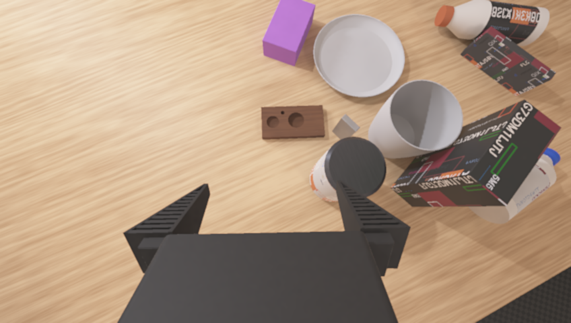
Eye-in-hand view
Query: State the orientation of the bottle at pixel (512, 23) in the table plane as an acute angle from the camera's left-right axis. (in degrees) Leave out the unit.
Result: 7
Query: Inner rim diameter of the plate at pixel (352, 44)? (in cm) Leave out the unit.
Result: 15
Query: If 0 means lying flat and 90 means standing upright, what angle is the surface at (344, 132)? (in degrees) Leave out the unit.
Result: 90
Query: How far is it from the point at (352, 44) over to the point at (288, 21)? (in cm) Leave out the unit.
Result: 12
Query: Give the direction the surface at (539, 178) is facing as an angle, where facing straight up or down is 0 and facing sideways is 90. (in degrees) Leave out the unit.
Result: 4
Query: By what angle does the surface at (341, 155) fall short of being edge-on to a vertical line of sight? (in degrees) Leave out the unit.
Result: 90
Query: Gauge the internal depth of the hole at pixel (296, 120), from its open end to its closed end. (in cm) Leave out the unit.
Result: 1
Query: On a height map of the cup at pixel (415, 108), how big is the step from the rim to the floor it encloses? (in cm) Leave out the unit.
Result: 9
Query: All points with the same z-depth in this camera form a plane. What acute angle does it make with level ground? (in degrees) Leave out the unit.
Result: 11
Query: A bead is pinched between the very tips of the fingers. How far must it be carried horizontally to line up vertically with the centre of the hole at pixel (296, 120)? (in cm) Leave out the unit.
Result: 13
